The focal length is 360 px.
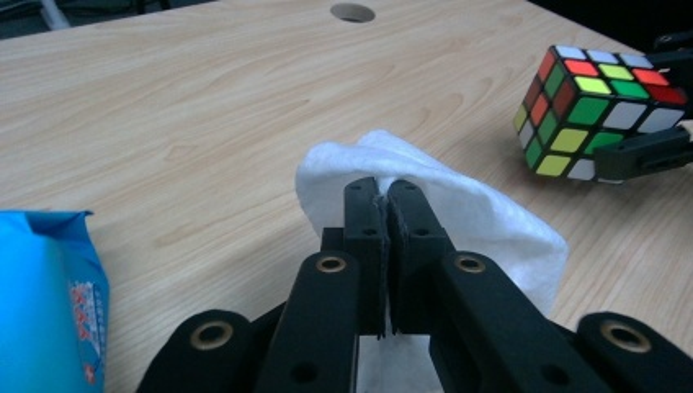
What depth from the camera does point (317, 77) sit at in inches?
11.65

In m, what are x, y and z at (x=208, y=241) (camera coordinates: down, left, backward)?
(0.023, 0.072, -0.186)

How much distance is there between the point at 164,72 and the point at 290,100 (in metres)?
0.10

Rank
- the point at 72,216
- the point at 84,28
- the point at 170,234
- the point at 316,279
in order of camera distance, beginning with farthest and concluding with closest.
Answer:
the point at 84,28 → the point at 170,234 → the point at 72,216 → the point at 316,279

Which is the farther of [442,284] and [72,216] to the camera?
[72,216]

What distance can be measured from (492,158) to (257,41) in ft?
0.75

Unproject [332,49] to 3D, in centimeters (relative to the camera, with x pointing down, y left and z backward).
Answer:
(-13.7, 1.3, -32.9)

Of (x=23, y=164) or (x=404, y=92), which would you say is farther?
(x=404, y=92)

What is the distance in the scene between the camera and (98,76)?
0.867 feet

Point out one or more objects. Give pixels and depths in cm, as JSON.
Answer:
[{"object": "cube", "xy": [595, 112], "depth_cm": 18.3}, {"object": "tissue", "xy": [482, 221], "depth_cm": 10.7}]

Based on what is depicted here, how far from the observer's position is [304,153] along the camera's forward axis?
0.777ft

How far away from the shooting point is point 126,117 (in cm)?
23.9

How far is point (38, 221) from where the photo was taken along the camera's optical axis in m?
0.12

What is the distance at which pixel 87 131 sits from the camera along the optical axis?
0.742ft

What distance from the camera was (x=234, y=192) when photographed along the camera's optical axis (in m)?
0.21

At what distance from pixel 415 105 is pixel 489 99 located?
2.79 inches

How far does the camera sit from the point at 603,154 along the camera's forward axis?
0.631 feet
